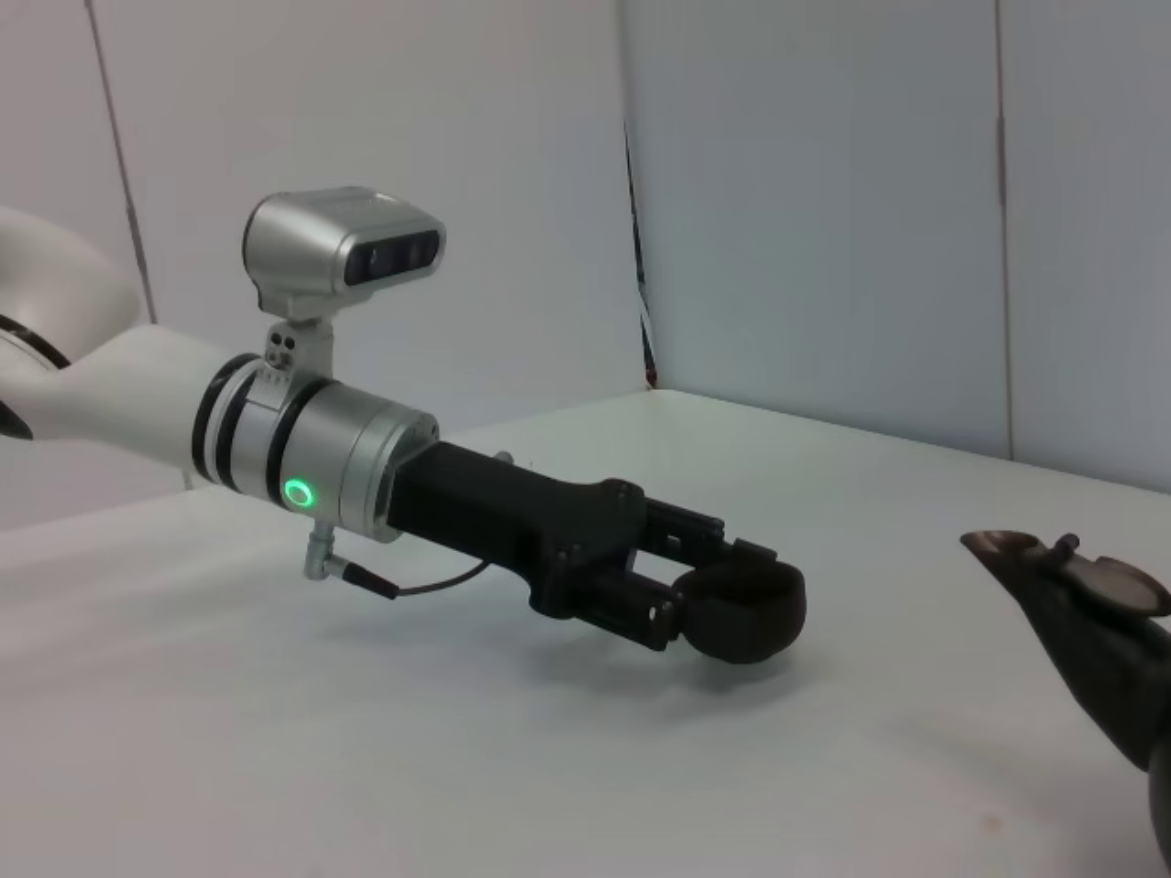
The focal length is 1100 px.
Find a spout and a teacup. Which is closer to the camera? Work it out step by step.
Spout: pixel (1080, 611), depth ≈ 29.4 cm
Teacup: pixel (741, 611), depth ≈ 40.8 cm
Compare the depths: 29.4 < 40.8
Answer: spout
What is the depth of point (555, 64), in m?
0.90
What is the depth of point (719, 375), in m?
0.93
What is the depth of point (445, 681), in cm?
46.2
